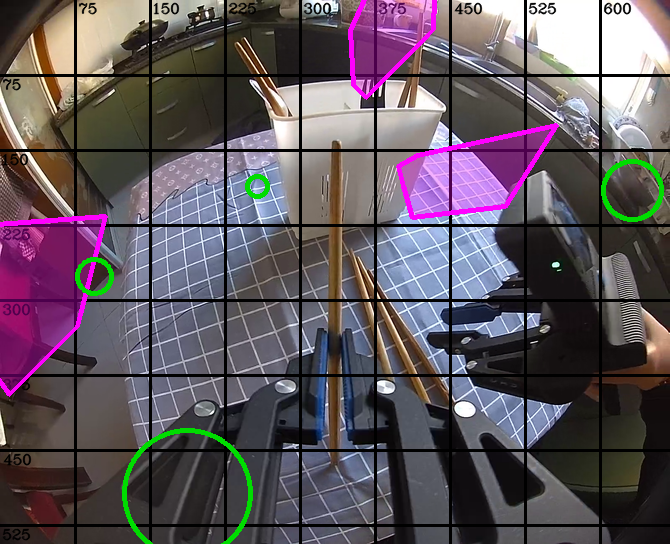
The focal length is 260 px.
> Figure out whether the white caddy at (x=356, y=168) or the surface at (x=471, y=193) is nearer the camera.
The white caddy at (x=356, y=168)
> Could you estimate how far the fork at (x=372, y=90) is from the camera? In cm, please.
Approximately 19.4 cm
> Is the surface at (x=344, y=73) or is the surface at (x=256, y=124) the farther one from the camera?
The surface at (x=256, y=124)
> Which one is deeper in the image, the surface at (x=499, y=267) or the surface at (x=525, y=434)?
The surface at (x=499, y=267)
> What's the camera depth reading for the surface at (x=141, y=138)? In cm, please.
Approximately 108.0 cm
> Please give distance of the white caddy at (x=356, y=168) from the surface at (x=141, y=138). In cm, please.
Approximately 165.1 cm
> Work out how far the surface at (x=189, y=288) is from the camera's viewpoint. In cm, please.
Approximately 25.8 cm
